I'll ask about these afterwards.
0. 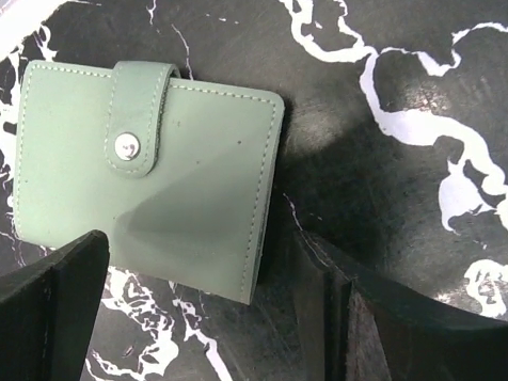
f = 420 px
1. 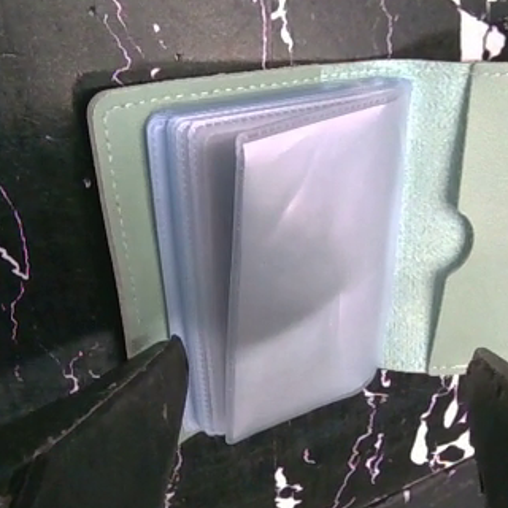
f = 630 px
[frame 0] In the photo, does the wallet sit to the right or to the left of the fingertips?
left

